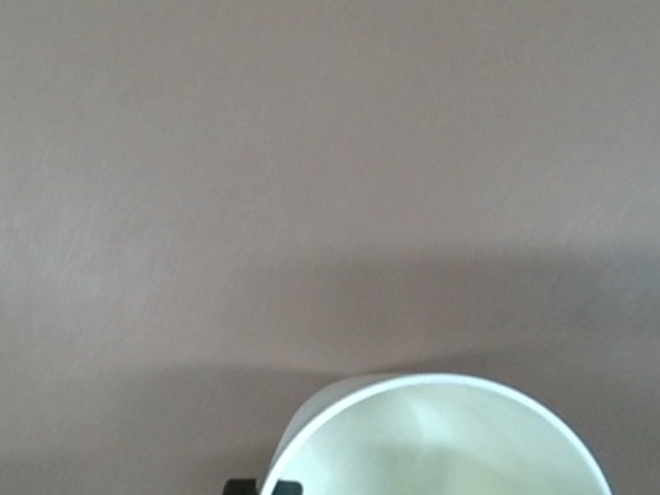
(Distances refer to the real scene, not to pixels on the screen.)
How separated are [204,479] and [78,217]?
0.100 m

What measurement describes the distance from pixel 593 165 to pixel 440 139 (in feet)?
0.176

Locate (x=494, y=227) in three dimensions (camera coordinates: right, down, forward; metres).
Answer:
(0.056, -0.006, 0.239)

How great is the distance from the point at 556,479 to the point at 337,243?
0.105 m

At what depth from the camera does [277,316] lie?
234mm

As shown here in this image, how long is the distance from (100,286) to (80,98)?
64mm

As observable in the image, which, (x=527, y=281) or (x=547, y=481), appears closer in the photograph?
(x=547, y=481)

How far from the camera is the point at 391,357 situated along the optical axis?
23.5 cm

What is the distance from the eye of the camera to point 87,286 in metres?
0.231

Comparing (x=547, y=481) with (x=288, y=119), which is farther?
(x=288, y=119)

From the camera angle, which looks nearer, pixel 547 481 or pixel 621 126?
pixel 547 481

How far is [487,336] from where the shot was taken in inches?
9.34

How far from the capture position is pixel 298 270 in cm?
23.5

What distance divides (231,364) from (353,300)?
47 mm

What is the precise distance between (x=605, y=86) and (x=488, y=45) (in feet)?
0.141

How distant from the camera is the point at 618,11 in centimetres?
24.5

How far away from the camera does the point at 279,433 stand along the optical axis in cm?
23.2

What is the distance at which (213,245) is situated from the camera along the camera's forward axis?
234 mm

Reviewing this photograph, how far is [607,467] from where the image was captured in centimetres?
23.7

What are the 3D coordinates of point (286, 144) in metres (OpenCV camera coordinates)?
(-0.015, -0.035, 0.237)

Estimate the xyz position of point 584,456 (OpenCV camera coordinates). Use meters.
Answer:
(0.058, 0.048, 0.156)
